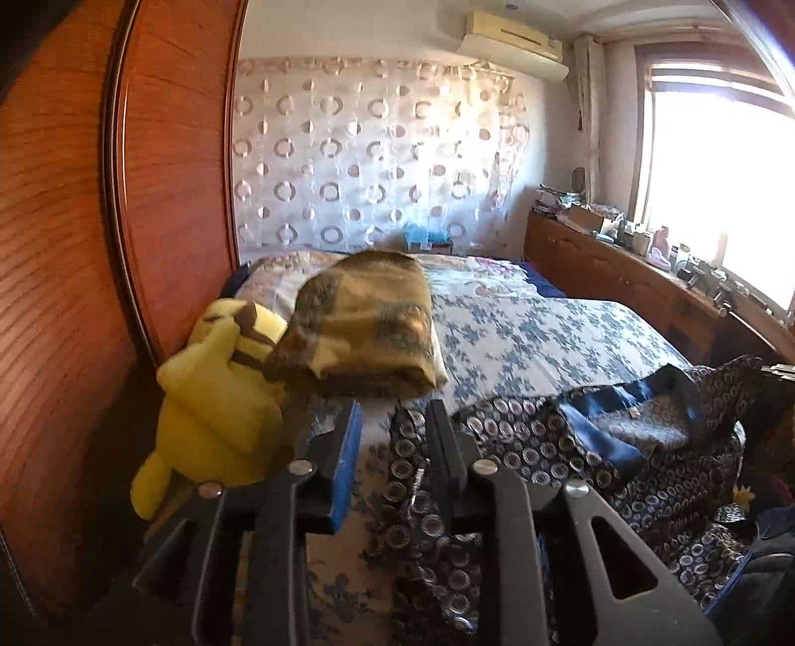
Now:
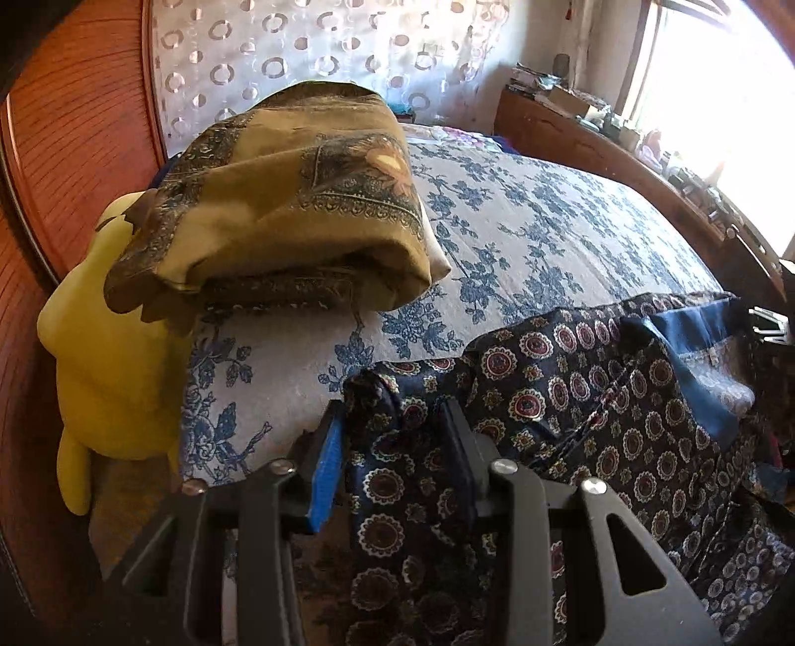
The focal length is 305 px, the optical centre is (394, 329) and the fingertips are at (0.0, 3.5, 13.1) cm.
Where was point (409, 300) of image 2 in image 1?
[425, 395]
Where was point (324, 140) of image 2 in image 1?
[384, 307]
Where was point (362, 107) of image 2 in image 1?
[405, 276]
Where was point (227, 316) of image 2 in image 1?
[331, 394]
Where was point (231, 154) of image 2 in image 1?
[332, 307]
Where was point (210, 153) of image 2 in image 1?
[321, 305]
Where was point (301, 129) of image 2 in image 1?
[370, 295]
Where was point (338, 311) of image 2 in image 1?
[389, 397]
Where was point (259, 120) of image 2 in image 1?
[344, 283]
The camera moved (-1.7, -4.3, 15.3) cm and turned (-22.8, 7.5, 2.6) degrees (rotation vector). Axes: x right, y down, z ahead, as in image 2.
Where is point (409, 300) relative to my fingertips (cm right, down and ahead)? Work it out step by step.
Same point in image 1: (425, 395)
Lens distortion: small
Corrected for the turn = (425, 395) rotated by (22.8, -7.5, -2.6) degrees = (385, 271)
Shift in y = 271 − 300 = -29 px
Pixels from centre = 271 − 329 = -58 px
Depth = (focal length × move down − pixels from centre × move ahead) ÷ shift = (305 × (-4.3) − (-58) × 15.3) ÷ (-29) = (-1311.5 − (-887.4)) ÷ (-29) = -424.1 ÷ (-29) = 14.6 cm
Right of the camera = (x − centre x) × depth ÷ focal length = (409 − 394) × 14.6 ÷ 305 = 0.7 cm
Down from the camera = (y − centre y) × depth ÷ focal length = (300 − 329) × 14.6 ÷ 305 = -1.4 cm
From the fingertips = (right, down, depth) − fingertips = (0.7, -1.4, 14.6) − (0.0, 3.5, 13.1) = (0.7, -4.9, 1.5) cm
Would closing now pinch that exact spot? no
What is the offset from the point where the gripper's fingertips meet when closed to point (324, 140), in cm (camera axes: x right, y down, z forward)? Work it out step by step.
Same point in image 1: (384, 307)
Lens distortion: too large to triangulate
Estimated depth ≈ 15.3 cm
Right of the camera ≈ -4.2 cm
Down from the camera ≈ -11.3 cm
From the fingertips = (right, down, depth) − fingertips = (-4.2, -11.3, 15.3) − (0.0, 3.5, 13.1) = (-4.2, -14.8, 2.2) cm
Would closing now pinch that exact spot? no
